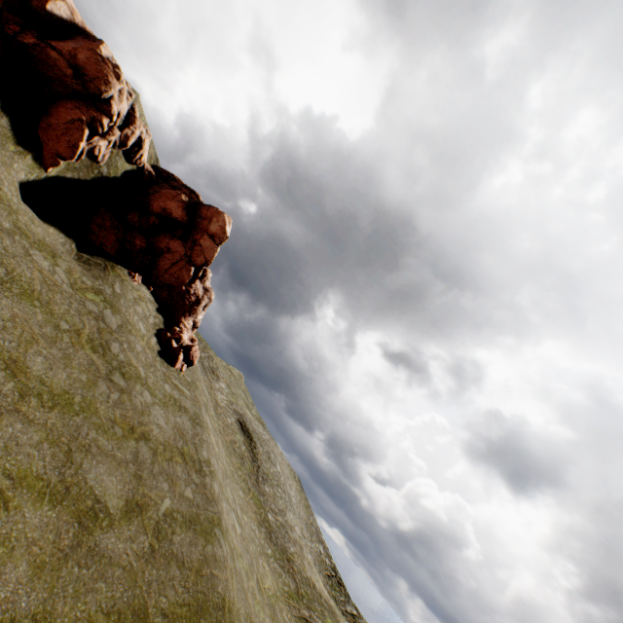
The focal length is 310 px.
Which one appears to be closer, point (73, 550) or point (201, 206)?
point (73, 550)

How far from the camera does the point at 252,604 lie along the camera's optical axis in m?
16.6

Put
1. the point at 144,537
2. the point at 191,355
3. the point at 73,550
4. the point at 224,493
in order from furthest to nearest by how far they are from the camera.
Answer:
the point at 191,355
the point at 224,493
the point at 144,537
the point at 73,550

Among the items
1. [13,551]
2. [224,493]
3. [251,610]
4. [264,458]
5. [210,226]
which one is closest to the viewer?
[13,551]

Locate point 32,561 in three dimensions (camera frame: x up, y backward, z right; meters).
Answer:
(-6.33, -7.90, -7.07)

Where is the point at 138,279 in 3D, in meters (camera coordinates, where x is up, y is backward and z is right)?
(2.11, -20.77, -11.52)

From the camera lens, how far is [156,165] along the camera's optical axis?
24594 mm

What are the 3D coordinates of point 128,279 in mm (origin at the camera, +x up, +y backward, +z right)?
(1992, -19609, -11551)

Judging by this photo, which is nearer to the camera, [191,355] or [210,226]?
[191,355]

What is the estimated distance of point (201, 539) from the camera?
1355 cm

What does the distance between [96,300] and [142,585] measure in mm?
12210

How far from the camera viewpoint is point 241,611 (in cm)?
1422

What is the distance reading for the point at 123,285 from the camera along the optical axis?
62.0 feet

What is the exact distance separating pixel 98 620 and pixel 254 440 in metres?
34.4

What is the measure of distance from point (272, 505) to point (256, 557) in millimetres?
10288

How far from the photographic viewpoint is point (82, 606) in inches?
329

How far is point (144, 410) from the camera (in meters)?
15.0

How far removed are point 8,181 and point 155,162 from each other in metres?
13.0

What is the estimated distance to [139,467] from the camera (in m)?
12.9

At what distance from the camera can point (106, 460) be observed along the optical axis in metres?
11.6

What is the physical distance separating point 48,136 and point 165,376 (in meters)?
13.4

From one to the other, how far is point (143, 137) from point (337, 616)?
41.5 meters

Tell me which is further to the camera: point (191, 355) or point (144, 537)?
point (191, 355)
